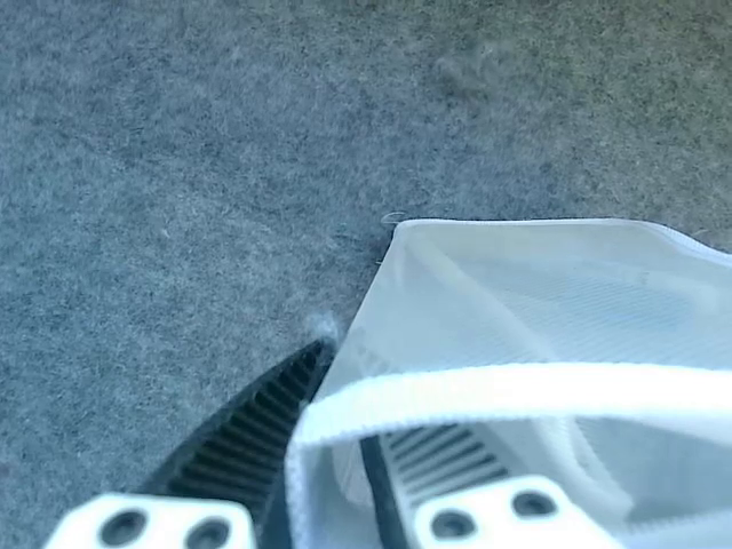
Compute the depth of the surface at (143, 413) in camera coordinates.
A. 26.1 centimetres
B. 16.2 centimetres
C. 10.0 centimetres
A
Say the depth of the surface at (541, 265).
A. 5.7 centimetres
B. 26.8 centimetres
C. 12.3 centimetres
B
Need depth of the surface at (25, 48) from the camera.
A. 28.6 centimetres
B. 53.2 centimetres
A
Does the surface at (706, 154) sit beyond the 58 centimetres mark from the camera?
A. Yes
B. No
B
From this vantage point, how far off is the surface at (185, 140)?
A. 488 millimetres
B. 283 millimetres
B
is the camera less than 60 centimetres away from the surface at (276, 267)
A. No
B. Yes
B
